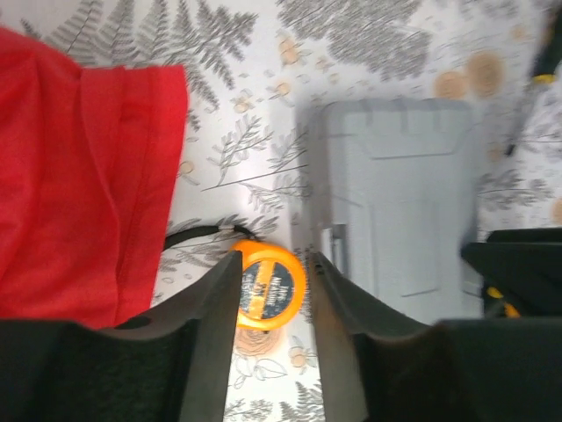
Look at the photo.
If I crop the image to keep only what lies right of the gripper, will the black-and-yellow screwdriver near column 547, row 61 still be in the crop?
Yes
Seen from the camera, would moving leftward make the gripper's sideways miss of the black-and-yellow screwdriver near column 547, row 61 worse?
Yes
